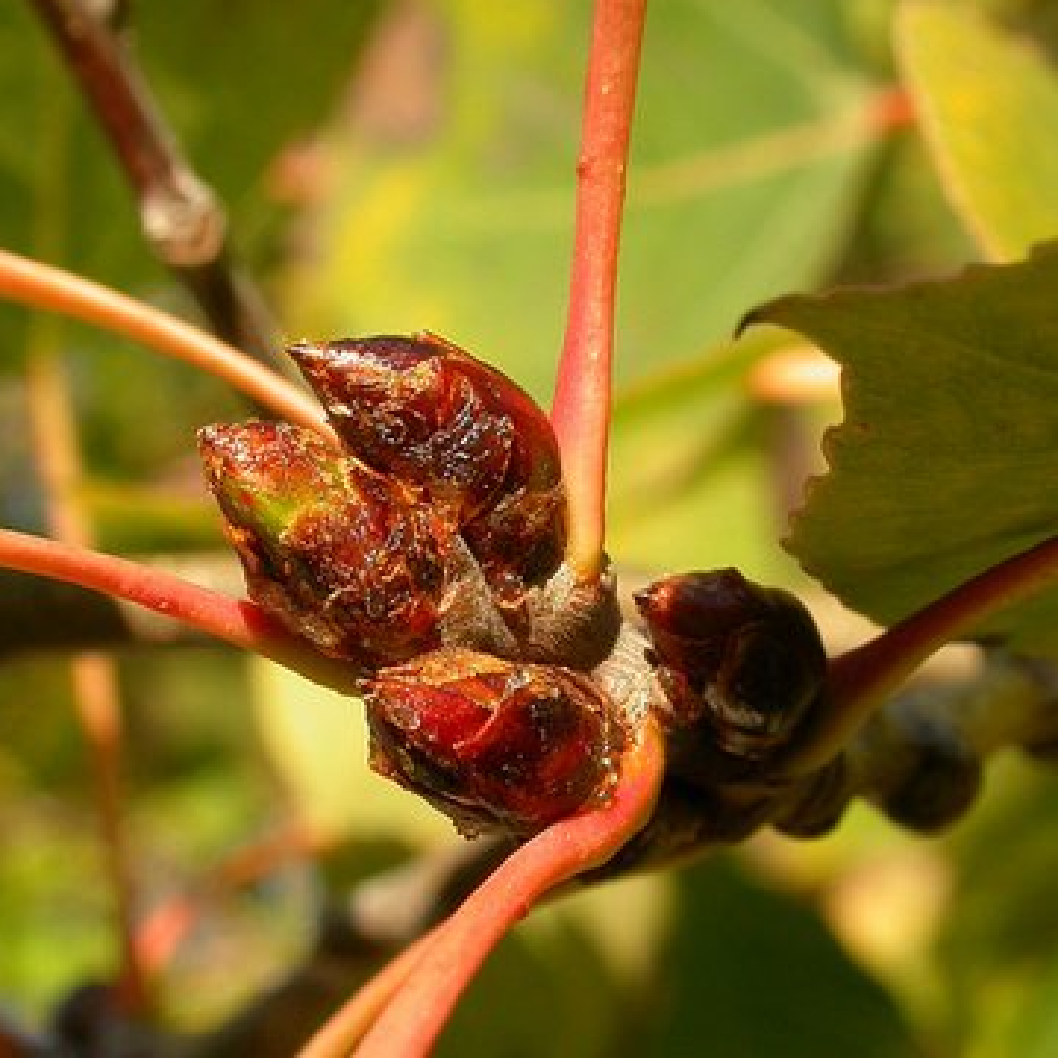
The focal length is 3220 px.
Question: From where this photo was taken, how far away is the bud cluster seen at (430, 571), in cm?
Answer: About 8.2 centimeters.

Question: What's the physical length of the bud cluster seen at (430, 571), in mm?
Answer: About 14 millimeters.

